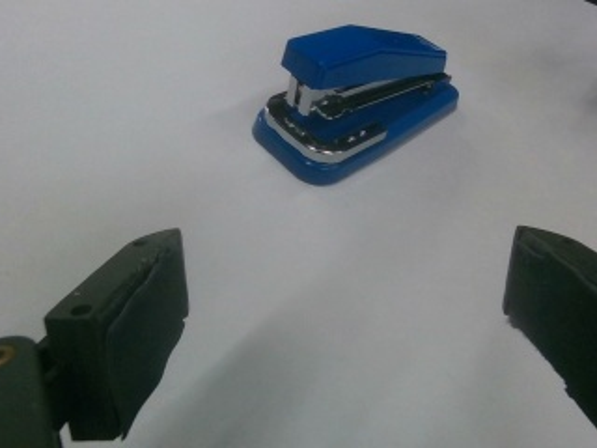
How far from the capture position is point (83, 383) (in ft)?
0.21

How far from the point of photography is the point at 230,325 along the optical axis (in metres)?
0.14

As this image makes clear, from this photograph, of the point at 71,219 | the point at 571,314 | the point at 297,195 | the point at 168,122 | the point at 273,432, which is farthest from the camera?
the point at 168,122

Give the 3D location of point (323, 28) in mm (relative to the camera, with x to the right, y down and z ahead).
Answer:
(19, -150, 310)

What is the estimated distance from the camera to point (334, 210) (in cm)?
18.9

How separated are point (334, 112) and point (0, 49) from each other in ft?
0.64

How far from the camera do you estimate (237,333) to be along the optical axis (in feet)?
0.47

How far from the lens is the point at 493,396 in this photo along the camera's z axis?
142 millimetres

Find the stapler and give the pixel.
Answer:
(359, 92)

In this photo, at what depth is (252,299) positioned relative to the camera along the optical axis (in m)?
0.15

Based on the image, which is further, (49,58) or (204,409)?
(49,58)

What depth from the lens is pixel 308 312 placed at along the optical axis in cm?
15.3

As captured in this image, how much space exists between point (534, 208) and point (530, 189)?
0.58 inches

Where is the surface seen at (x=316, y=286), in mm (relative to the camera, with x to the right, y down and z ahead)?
(7, 25, 161)

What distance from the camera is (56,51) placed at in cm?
23.7

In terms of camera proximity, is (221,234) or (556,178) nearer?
(221,234)

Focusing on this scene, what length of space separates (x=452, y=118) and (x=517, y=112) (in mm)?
55

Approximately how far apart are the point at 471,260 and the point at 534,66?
234mm
